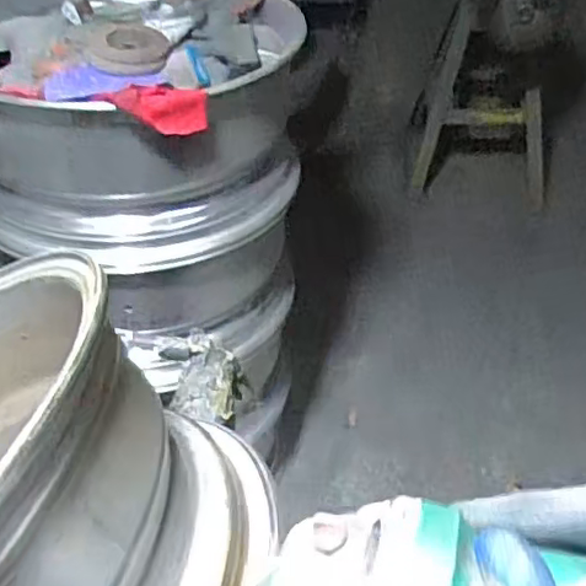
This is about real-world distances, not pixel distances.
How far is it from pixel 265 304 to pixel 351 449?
20.86 inches

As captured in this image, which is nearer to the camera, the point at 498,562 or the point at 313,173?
the point at 498,562

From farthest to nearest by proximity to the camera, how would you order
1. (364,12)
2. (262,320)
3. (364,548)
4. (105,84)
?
(364,12) → (262,320) → (105,84) → (364,548)

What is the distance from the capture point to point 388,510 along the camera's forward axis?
339 mm

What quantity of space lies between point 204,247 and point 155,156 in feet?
0.466

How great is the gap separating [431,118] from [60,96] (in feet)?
4.779

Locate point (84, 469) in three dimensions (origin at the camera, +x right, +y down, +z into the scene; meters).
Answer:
(-0.098, 0.083, 0.341)

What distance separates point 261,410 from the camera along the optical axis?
1.235 m

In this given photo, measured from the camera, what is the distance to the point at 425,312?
1691 millimetres

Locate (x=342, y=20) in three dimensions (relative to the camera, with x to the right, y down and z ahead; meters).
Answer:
(0.109, -0.607, 1.660)

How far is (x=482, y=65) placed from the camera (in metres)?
1.967

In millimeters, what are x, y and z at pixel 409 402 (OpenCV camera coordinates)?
(252, 237, 1607)

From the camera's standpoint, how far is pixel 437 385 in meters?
1.644

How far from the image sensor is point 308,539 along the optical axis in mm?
347

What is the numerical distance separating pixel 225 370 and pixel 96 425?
1.056 ft

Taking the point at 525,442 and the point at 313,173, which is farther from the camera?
the point at 313,173

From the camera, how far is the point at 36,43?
3.243 ft

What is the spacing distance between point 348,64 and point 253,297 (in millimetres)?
938

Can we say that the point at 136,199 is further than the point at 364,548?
Yes

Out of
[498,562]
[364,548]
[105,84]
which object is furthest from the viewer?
[105,84]

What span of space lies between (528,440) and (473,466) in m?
0.146

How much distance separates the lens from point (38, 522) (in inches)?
12.45

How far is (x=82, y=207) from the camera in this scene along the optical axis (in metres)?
0.883
